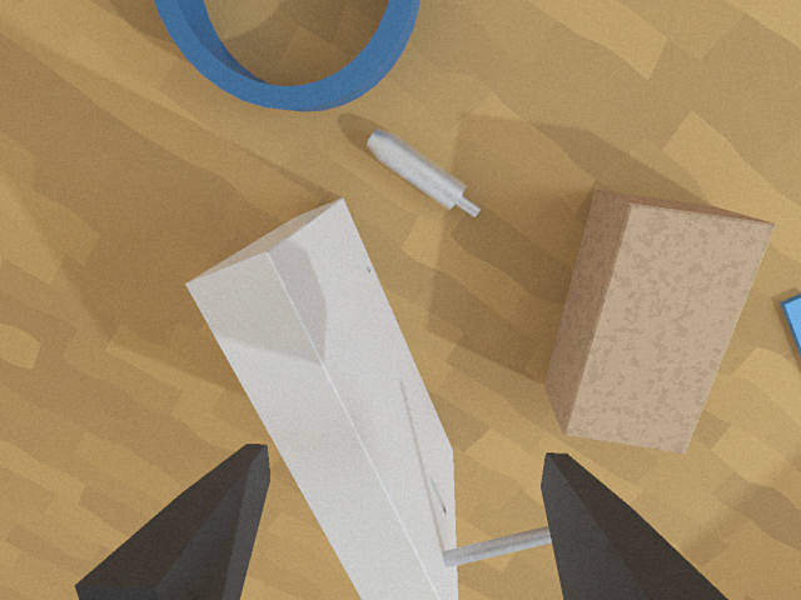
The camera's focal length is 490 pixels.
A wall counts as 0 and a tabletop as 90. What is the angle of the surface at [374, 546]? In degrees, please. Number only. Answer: 90
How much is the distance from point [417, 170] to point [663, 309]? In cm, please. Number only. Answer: 10
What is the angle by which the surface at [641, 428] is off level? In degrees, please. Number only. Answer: 0
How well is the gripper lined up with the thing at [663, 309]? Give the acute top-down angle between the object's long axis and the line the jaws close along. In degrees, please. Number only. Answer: 83
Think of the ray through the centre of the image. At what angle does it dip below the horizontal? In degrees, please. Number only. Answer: 70
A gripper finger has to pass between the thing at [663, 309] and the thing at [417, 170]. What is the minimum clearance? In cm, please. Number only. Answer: 4
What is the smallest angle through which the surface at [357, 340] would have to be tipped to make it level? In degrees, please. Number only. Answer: 90
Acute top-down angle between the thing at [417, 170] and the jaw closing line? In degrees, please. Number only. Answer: 33
